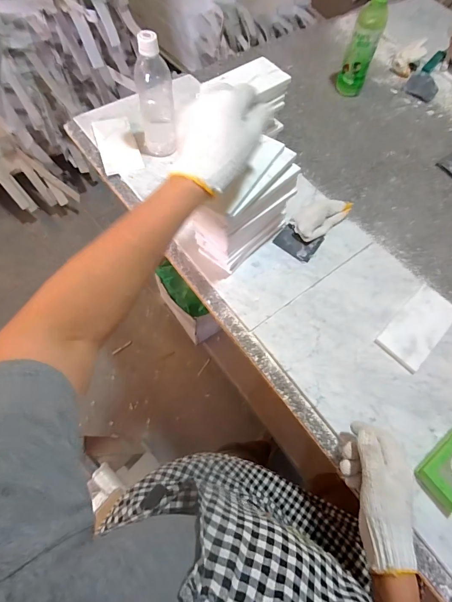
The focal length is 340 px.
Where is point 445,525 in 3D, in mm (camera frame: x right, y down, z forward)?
(285, 292, 434)

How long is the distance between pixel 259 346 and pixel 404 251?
345mm

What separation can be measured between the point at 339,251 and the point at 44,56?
4.898 feet

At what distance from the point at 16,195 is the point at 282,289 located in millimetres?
1462

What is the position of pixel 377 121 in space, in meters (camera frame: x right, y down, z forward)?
(0.374, -0.442, 0.821)

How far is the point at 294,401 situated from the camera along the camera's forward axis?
0.51m

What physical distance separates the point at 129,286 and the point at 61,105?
1.54 m

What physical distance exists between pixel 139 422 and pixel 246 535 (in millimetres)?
1103

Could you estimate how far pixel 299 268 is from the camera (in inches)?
23.69

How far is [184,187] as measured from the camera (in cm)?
33.5

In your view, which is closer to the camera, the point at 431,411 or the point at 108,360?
the point at 431,411

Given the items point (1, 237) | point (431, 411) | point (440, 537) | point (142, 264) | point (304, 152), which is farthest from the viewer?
point (1, 237)

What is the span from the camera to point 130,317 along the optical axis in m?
1.41

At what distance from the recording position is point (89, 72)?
1.43 meters

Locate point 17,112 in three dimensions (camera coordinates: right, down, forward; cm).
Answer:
(-80.3, -72.7, 134.1)

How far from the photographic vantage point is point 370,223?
0.67 metres

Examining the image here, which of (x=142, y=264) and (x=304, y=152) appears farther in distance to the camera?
(x=304, y=152)

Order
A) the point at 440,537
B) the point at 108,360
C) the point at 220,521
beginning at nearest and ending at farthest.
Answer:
the point at 220,521 → the point at 440,537 → the point at 108,360

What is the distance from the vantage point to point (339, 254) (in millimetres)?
615

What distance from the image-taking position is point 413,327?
1.774ft

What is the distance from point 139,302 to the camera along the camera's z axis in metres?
1.43

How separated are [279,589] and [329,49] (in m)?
1.18

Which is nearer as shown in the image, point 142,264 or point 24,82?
point 142,264
